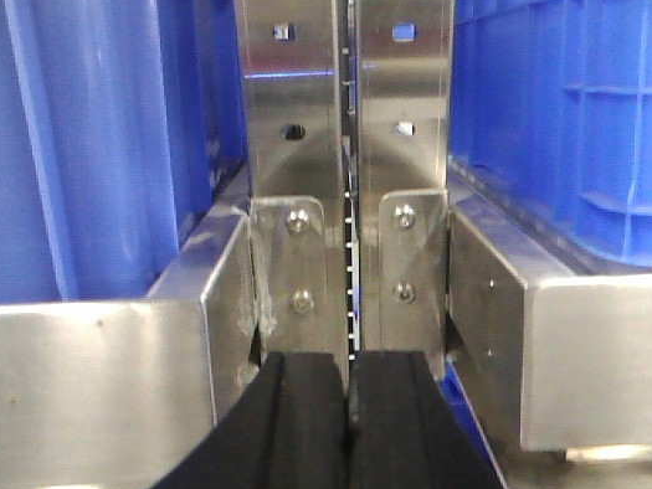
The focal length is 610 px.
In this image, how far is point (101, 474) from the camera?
0.233m

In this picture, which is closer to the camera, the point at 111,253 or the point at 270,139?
the point at 111,253

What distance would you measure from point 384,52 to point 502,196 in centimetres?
14.5

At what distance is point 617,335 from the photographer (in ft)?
0.732

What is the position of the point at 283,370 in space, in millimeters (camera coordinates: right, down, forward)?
(-7, 21, 103)

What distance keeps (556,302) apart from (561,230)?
0.376ft

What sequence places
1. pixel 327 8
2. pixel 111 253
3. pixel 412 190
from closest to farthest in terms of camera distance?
pixel 111 253
pixel 327 8
pixel 412 190

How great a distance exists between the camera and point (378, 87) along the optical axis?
12.68 inches

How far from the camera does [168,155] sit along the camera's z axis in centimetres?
26.5

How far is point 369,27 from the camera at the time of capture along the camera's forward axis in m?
0.295

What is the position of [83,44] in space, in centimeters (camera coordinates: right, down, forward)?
(-8.7, -7.2, 21.9)

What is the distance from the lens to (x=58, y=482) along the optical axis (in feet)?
0.769

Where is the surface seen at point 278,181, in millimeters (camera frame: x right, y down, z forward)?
(-24, -32, 309)

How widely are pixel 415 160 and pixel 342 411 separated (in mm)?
252

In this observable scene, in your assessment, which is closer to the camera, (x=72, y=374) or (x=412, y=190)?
(x=72, y=374)

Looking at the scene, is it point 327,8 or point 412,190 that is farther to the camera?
point 412,190

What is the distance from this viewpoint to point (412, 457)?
8.1cm

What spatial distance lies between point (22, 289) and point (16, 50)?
0.091 m

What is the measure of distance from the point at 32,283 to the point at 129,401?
62mm

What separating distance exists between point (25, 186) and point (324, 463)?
7.58 inches

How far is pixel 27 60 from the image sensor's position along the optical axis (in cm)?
21.3

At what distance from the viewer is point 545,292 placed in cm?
22.2

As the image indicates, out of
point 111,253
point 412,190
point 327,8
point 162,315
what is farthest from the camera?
point 412,190
